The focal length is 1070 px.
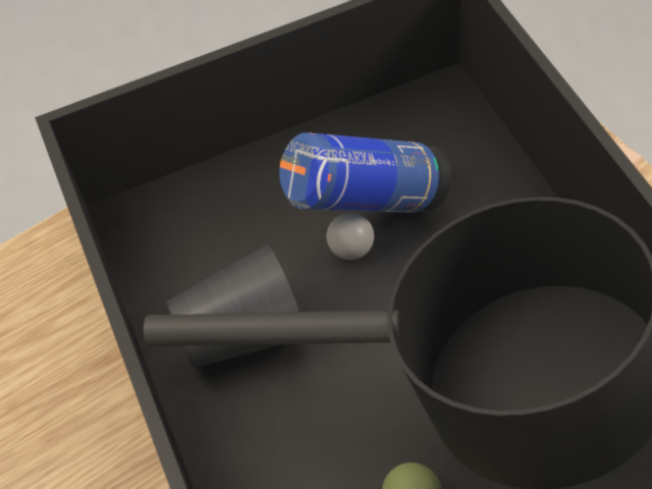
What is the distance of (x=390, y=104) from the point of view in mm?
1017

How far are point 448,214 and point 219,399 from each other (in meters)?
0.258

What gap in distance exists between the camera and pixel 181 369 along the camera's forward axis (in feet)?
2.859

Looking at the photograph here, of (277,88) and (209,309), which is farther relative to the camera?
(277,88)

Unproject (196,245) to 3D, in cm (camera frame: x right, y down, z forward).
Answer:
(-11.4, 0.0, 94.2)

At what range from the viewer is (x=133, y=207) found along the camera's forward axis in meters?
0.972

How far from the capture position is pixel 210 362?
2.747 ft

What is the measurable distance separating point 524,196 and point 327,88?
0.674 ft

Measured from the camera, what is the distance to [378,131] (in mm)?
999

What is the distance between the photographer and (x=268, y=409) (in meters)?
0.844

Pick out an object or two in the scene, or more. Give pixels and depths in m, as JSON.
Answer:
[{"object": "jar", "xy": [363, 174], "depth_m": 0.845}, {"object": "pot", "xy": [506, 339], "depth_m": 0.771}, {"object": "ball", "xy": [349, 235], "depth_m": 0.889}]

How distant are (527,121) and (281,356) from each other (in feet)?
0.973

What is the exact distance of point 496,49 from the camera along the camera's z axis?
3.087ft

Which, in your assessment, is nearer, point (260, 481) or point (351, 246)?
point (260, 481)

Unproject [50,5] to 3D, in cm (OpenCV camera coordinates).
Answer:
(-64.5, -55.9, 249.9)

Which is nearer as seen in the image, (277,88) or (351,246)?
(351,246)

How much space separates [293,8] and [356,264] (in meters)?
1.604

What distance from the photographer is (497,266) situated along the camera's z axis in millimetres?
774
